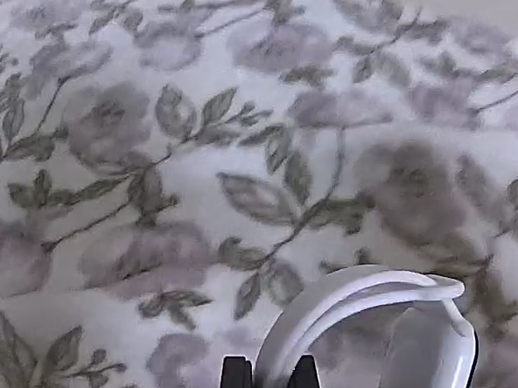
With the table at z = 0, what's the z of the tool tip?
0.144 metres
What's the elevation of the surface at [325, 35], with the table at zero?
0.000 metres
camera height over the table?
0.276 metres
